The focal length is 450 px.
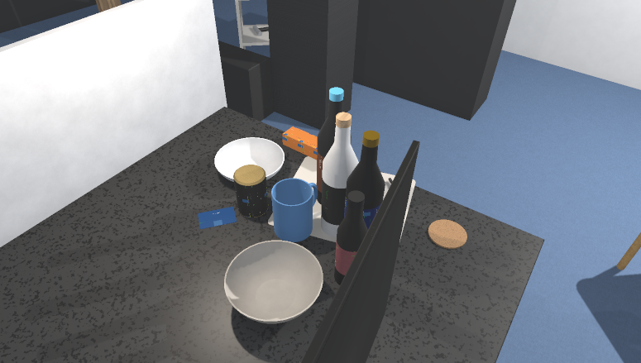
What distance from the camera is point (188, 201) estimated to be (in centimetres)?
110.0

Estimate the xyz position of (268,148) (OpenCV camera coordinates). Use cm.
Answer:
(-14.4, -9.1, 122.8)

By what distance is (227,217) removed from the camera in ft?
3.48

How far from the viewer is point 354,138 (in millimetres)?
2415

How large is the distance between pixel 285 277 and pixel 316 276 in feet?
0.26

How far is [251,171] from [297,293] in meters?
0.30

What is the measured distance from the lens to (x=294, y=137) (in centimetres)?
124.5

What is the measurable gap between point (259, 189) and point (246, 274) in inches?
7.85

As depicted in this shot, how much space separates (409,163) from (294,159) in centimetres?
77.4

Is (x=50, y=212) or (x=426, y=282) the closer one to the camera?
(x=426, y=282)

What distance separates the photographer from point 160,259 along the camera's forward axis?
3.158 ft

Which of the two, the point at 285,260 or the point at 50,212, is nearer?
the point at 285,260

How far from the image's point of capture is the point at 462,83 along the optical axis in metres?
2.46

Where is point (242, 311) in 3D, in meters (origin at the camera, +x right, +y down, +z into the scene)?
(-0.146, 0.243, 0.829)

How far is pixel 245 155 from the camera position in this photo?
4.033ft

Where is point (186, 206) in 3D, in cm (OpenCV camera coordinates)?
(-32.9, 6.1, 108.7)

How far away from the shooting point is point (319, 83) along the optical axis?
228.5cm

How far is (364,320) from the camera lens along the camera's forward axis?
1.659 ft

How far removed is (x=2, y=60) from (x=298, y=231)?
669mm

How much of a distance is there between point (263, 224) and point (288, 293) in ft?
0.68
